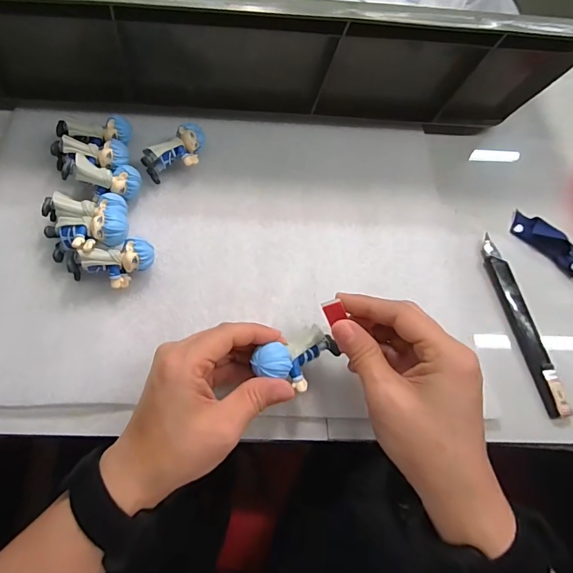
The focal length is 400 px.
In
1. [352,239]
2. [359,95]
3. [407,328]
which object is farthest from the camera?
[359,95]

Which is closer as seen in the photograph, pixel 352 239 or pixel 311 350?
pixel 311 350

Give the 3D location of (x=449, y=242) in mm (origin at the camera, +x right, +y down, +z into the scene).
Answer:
(137, -45, 380)

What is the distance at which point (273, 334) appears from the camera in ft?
0.93

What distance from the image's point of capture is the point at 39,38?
11.52 inches

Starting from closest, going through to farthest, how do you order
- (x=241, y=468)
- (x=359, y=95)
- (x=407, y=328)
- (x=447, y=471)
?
1. (x=447, y=471)
2. (x=407, y=328)
3. (x=359, y=95)
4. (x=241, y=468)

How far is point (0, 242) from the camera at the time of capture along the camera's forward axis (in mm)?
290

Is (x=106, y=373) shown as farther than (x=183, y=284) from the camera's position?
No

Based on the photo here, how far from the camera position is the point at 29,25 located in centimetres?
28.0

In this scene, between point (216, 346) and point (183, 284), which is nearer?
point (216, 346)

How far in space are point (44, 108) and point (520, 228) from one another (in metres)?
0.46

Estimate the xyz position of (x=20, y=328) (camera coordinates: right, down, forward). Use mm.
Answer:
(-199, 31, 279)

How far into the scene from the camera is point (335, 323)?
27.7 cm

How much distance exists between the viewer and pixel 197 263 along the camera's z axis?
324mm

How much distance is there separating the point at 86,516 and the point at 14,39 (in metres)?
0.36

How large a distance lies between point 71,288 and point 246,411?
0.536 feet

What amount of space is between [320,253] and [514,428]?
18.3 cm

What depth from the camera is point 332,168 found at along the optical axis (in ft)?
1.26

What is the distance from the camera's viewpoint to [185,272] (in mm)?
320

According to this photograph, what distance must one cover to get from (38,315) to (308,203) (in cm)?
24.2

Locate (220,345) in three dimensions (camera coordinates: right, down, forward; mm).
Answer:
(-43, 34, 254)

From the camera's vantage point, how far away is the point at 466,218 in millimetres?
394

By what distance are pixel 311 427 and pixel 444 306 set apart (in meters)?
0.14
